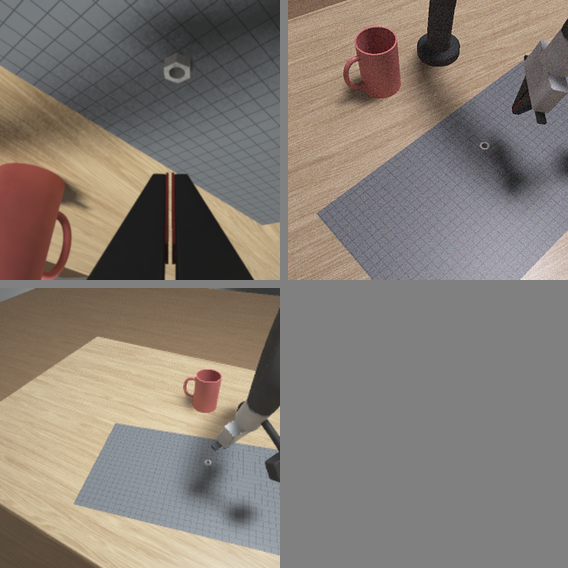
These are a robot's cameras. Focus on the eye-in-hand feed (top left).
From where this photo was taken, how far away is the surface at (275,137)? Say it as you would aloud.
Twenty-seven centimetres

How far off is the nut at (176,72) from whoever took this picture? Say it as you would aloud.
Twenty-two centimetres

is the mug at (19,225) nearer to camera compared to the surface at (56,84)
No

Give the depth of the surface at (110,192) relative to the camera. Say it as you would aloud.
Forty centimetres

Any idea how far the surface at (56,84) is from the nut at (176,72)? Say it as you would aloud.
Nine centimetres

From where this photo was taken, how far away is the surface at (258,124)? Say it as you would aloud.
Twenty-six centimetres

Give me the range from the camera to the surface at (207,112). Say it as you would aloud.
Twenty-five centimetres

